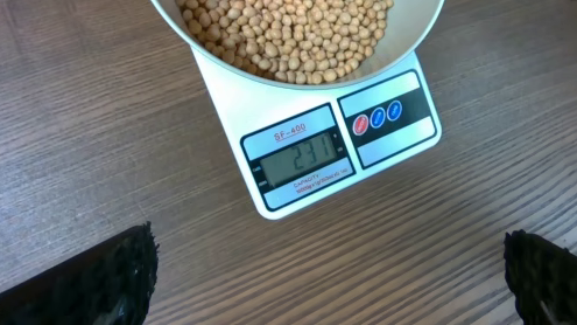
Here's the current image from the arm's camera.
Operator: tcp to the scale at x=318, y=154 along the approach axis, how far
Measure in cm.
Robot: The scale at x=318, y=154: 15.7 centimetres.
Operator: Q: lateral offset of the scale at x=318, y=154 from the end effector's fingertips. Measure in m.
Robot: Maybe 0.016 metres to the left.
